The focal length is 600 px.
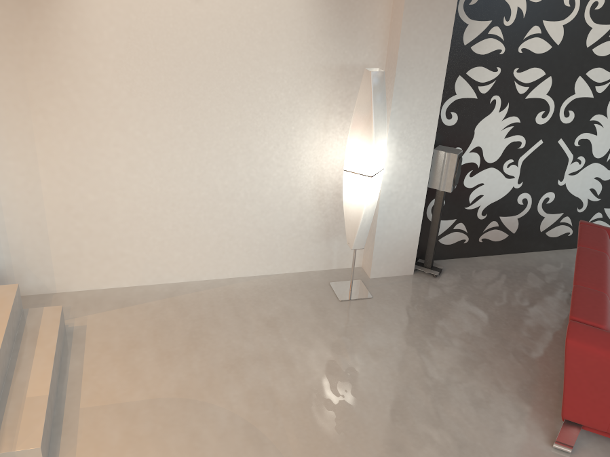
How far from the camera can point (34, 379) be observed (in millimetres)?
3448

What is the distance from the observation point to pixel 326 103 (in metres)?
4.52

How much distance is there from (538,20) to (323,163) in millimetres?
1993

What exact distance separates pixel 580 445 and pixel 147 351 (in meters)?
2.76

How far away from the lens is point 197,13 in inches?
158

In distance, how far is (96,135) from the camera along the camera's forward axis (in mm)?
4176

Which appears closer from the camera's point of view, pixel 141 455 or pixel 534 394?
pixel 141 455

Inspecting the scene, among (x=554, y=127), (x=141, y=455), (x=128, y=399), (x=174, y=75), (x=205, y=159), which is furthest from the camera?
(x=554, y=127)

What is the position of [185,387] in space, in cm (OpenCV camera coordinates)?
(-75, 100, 376)

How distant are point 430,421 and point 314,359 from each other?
871mm

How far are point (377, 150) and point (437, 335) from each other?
4.66 ft

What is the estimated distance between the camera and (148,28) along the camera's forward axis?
13.0 feet

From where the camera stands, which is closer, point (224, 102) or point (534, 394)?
point (534, 394)

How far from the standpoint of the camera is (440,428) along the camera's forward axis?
11.7 ft

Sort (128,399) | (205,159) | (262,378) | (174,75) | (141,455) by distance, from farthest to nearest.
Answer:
(205,159) > (174,75) > (262,378) > (128,399) > (141,455)

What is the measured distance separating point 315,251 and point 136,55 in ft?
6.93

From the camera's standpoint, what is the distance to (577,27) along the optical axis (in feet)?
15.7

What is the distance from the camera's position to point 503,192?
5.32 m

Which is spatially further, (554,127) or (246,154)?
(554,127)

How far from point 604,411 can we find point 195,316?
8.97 feet

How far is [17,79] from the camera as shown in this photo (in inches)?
153

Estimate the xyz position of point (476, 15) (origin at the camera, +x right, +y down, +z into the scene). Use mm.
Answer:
(1288, -1601, 4529)

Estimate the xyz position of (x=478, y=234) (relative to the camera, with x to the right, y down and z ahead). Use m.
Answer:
(1.56, 0.05, 5.46)
